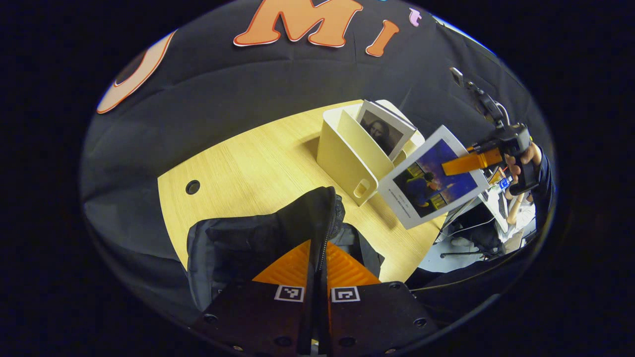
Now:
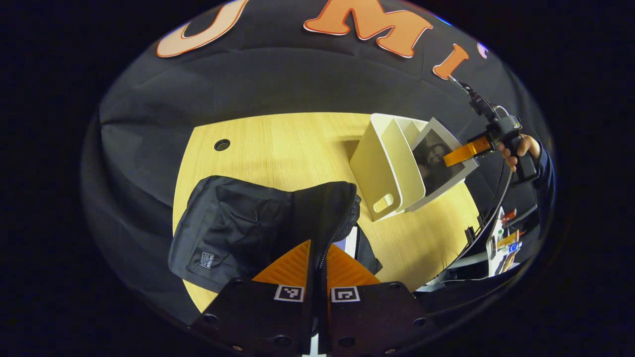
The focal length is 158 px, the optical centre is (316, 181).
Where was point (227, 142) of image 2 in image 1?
[196, 182]
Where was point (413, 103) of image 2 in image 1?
[354, 86]
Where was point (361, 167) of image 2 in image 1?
[329, 161]
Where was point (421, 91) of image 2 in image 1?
[358, 73]
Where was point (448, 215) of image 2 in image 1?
hidden
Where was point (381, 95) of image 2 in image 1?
[322, 89]
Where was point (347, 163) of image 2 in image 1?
[315, 163]
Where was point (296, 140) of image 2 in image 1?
[259, 157]
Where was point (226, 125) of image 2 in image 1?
[187, 165]
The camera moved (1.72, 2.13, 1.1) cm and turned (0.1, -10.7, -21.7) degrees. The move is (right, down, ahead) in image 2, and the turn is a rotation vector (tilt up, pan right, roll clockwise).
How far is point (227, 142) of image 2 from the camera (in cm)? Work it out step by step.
Same point in image 1: (196, 182)
Lens distortion: too large to triangulate
Depth ≈ 44.4 cm
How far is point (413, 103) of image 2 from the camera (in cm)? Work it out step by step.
Same point in image 1: (354, 86)
Lens distortion: too large to triangulate
Depth ≈ 56.7 cm
